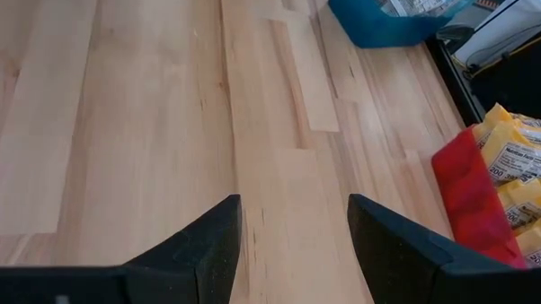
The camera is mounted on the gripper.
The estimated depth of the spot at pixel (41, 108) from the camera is 240 millimeters.
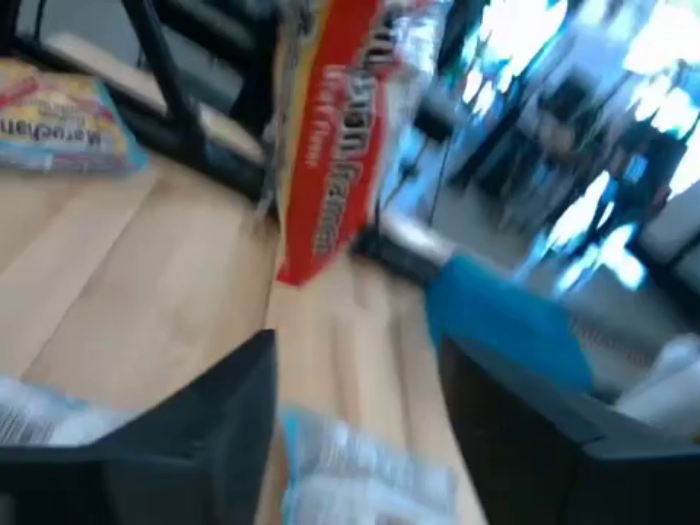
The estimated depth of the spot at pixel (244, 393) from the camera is 72 millimeters.
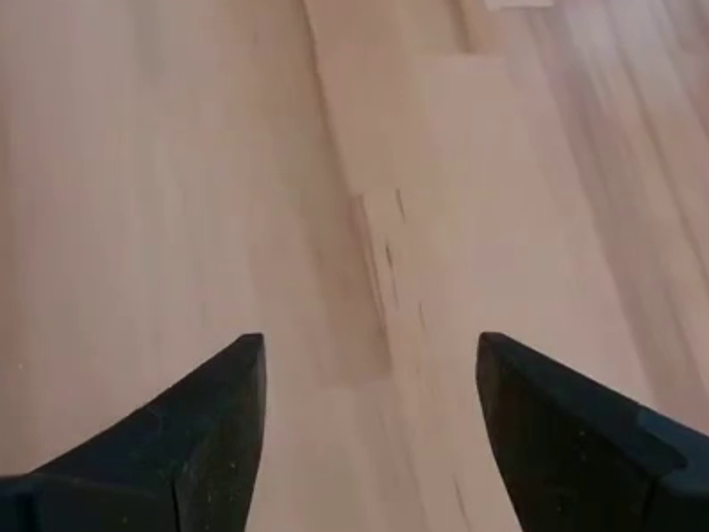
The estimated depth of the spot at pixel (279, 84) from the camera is 242 millimeters.
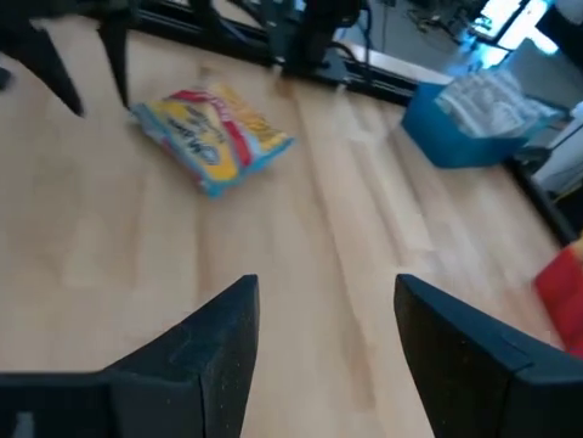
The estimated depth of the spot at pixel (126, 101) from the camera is 337 millimeters.
